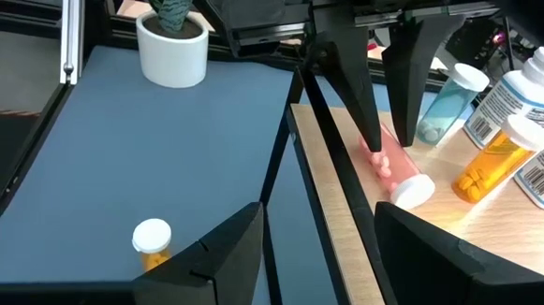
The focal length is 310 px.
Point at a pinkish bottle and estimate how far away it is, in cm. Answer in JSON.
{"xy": [408, 185], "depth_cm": 17.9}
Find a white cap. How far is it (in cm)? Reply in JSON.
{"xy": [151, 239], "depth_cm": 22.6}
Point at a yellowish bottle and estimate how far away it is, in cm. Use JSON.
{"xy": [522, 138], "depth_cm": 16.8}
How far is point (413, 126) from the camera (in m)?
0.186
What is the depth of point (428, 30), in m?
0.170
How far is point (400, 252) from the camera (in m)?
0.087
